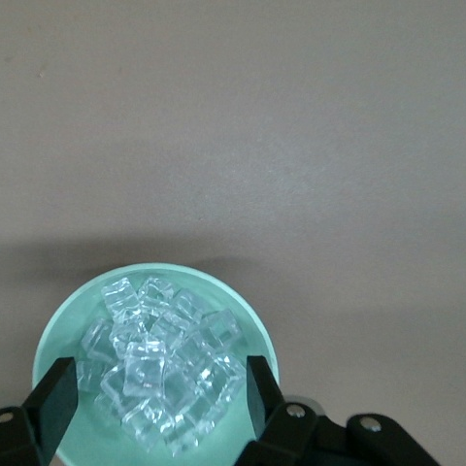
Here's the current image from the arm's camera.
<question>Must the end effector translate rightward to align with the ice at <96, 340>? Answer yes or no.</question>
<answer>no</answer>
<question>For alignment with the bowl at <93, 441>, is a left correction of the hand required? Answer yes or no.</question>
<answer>yes</answer>
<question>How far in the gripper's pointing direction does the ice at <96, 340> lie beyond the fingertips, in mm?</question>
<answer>~62 millimeters</answer>
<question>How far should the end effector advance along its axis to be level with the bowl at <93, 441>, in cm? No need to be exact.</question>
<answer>~5 centimeters</answer>
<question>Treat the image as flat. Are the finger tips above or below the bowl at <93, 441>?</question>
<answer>above</answer>
